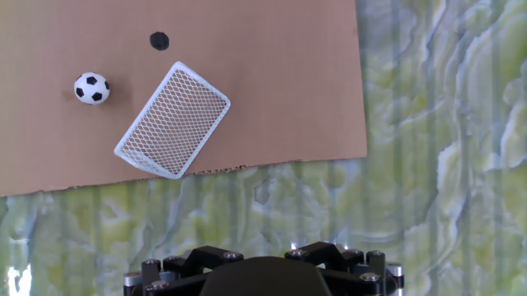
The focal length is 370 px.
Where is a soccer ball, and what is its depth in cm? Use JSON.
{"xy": [92, 86], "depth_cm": 39.9}
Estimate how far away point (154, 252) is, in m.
0.44
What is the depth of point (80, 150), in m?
0.43
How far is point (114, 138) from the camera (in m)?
0.43
